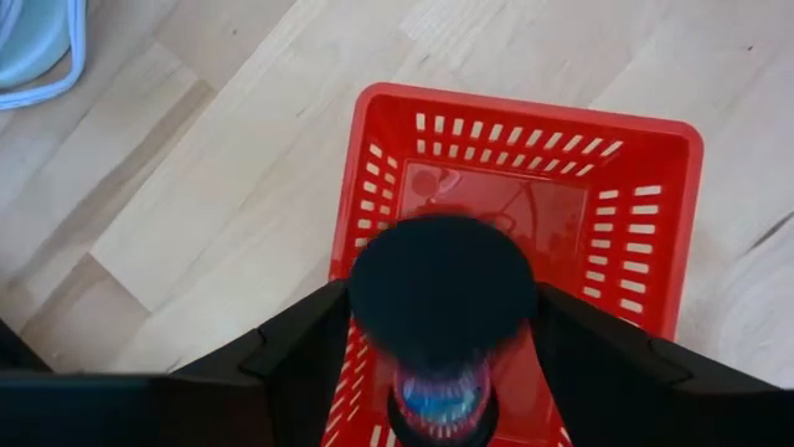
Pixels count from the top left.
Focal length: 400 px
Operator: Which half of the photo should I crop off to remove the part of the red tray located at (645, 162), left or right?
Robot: right
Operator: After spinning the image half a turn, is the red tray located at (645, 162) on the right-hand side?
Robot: no
